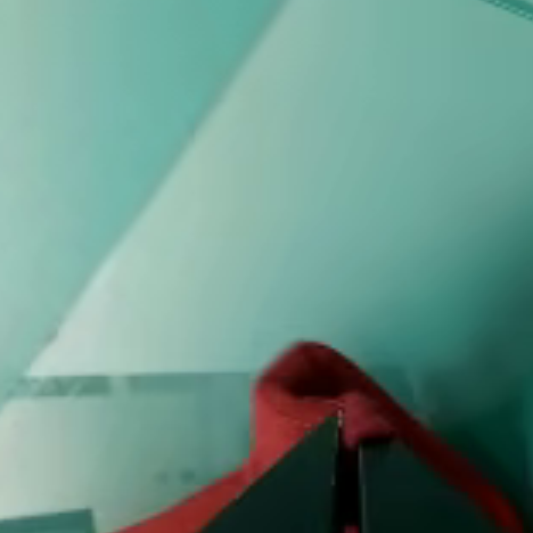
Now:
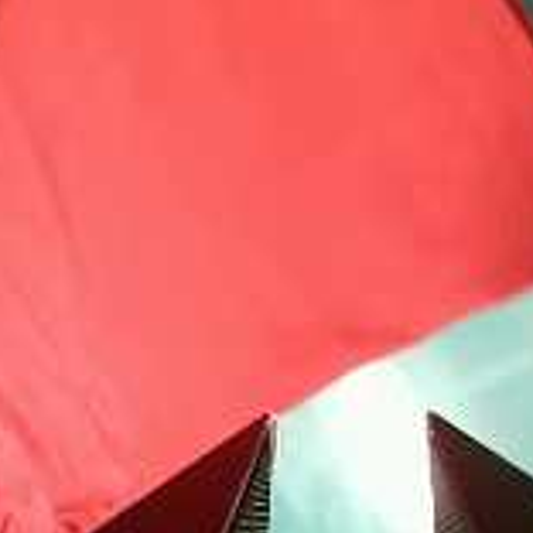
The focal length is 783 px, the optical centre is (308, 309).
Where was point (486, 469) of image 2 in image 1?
on the gripper
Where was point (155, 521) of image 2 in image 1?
on the gripper
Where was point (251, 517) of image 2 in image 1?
on the gripper
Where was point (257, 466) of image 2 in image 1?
on the gripper
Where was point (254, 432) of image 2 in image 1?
on the gripper
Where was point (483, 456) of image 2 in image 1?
on the gripper
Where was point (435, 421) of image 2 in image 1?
on the gripper
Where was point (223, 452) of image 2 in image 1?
on the gripper
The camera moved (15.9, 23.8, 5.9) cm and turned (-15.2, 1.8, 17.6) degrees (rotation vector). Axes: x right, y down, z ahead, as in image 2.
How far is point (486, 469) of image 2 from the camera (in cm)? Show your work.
Match in image 1: it moves with the camera, so can't triangulate
Depth by eye ≈ 13.4 cm
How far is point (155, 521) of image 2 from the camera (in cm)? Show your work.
Match in image 1: it moves with the camera, so can't triangulate
Depth by eye ≈ 11.7 cm
